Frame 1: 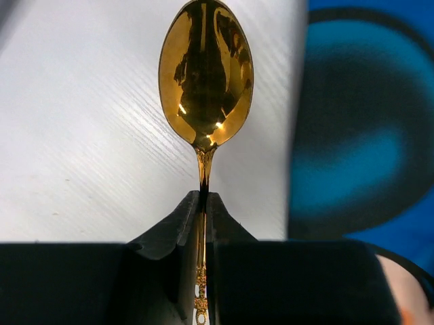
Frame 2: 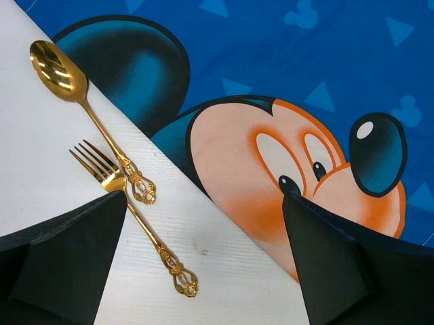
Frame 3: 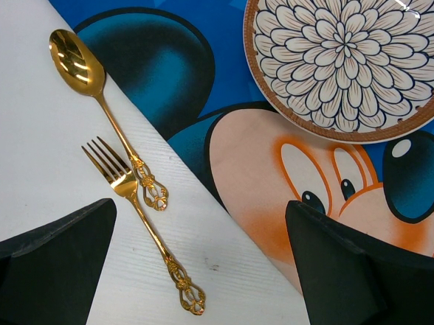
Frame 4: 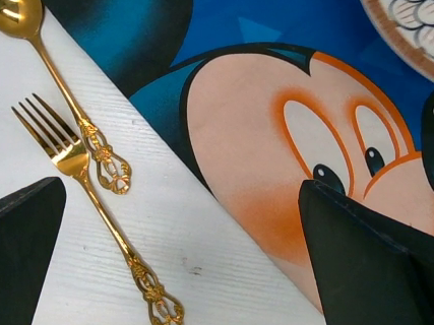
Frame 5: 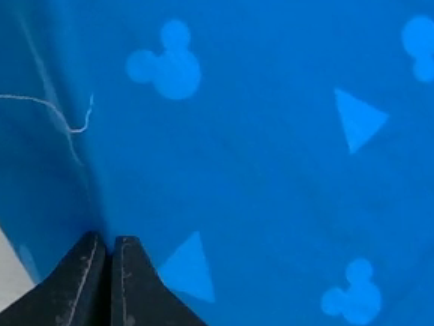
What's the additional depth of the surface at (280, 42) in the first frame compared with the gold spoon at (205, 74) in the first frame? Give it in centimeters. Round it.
4 cm

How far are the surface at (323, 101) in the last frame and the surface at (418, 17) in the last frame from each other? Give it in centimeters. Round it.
7 cm

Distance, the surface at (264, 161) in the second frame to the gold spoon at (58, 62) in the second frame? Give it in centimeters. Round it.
24 cm

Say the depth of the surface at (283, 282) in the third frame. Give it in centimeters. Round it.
28 cm

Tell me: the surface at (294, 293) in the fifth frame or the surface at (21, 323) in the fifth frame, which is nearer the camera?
the surface at (21, 323) in the fifth frame

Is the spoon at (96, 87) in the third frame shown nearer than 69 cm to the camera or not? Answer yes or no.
yes

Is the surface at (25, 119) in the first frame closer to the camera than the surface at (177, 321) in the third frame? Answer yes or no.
yes

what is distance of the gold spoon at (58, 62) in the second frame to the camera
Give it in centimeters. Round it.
27 cm

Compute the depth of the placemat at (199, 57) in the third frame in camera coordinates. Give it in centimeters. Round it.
30 cm

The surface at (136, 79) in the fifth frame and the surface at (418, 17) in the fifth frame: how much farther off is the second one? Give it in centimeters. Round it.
7 cm

